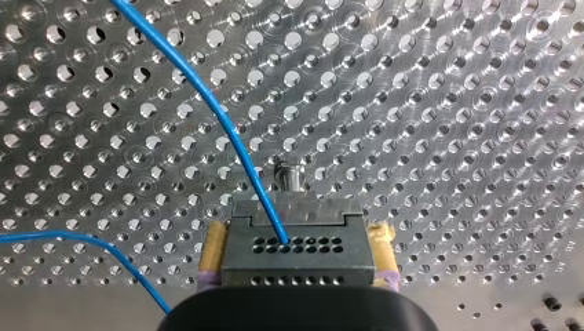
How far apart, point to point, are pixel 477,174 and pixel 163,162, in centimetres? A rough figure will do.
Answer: 19
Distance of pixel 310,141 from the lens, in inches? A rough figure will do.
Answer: 10
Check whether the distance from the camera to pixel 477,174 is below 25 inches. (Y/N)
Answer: Y
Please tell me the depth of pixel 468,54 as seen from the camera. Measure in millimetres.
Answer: 223
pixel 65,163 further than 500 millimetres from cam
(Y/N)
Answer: N
